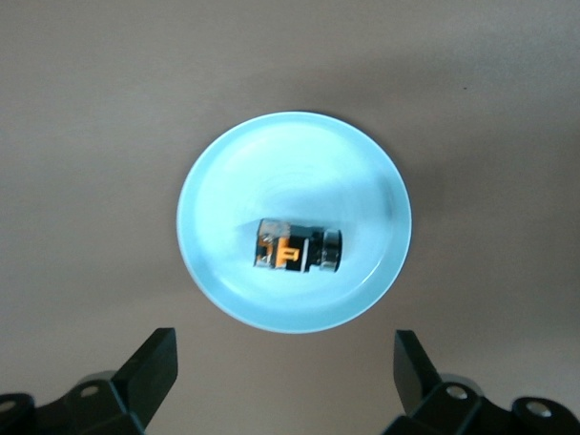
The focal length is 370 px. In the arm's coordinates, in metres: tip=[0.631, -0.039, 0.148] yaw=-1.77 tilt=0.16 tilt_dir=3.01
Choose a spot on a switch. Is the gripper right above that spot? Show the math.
Switch: pixel (297, 247)
Going straight down, the gripper lands at: (292, 254)
Gap right in the picture ~ 0.004 m
Gap up in the picture ~ 0.005 m
Picture right, in the arm's axes = (cos(yaw), sin(yaw)) = (cos(-1.77), sin(-1.77)) = (-0.198, -0.980)
Picture up, in the arm's axes = (-sin(yaw), cos(yaw)) = (0.980, -0.198)
Move = gap right * picture right + gap up * picture up = 0.004 * (-0.198, -0.980) + 0.005 * (0.980, -0.198) = (0.004, -0.005) m
Target = tip + move = (0.631, -0.039) + (0.004, -0.005) = (0.635, -0.044) m
Length of the move = sqrt(0.004**2 + (-0.005)**2) = 0.006 m
Lined up (within 0.02 m)? 0.006 < 0.02, so yes
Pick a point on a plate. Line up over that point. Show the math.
Plate: pixel (287, 159)
Going straight down, the gripper lands at: (292, 254)
Gap right in the picture ~ -0.002 m
Gap up in the picture ~ 0.068 m
Picture right, in the arm's axes = (cos(yaw), sin(yaw)) = (cos(-1.77), sin(-1.77)) = (-0.198, -0.980)
Picture up, in the arm's axes = (-sin(yaw), cos(yaw)) = (0.980, -0.198)
Move = gap right * picture right + gap up * picture up = -0.002 * (-0.198, -0.980) + 0.068 * (0.980, -0.198) = (0.067, -0.012) m
Target = tip + move = (0.631, -0.039) + (0.067, -0.012) = (0.698, -0.051) m
Length of the move = sqrt(0.067**2 + (-0.012)**2) = 0.068 m
Already lined up (within 0.02 m)? 0.068 >= 0.02, so no
